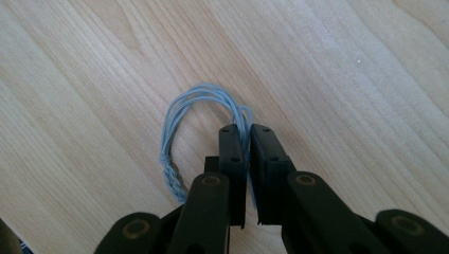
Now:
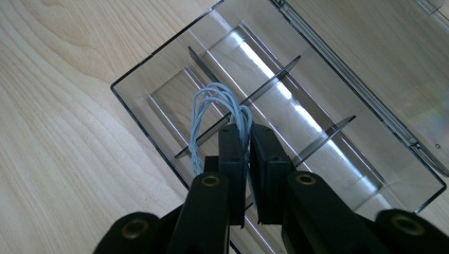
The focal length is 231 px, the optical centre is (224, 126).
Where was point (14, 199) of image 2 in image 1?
out of view
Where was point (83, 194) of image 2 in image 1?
out of view
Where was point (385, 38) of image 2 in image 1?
out of view
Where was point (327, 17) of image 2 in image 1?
out of view
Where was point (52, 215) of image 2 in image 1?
out of view
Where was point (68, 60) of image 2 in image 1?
out of view
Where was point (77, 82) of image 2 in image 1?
out of view
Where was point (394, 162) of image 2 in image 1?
out of view
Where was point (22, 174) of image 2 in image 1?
out of view
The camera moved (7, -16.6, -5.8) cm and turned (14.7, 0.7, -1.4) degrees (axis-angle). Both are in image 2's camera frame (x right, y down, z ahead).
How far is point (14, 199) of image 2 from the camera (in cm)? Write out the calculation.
Same point in image 1: out of view, so can't triangulate
Estimated depth ≈ 18.9 cm
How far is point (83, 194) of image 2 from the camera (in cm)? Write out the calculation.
Same point in image 1: out of view, so can't triangulate
Estimated depth ≈ 18.8 cm
